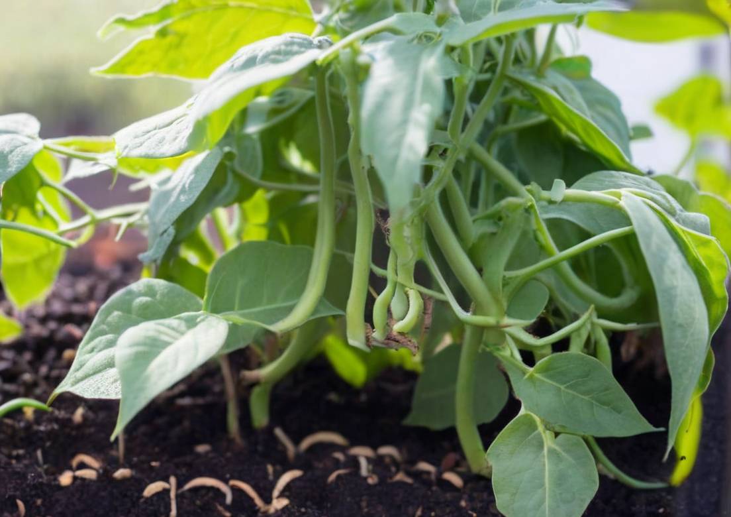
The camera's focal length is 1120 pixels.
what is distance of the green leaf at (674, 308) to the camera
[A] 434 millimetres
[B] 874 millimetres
[A]
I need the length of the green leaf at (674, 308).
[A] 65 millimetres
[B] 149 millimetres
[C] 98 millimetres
[C]
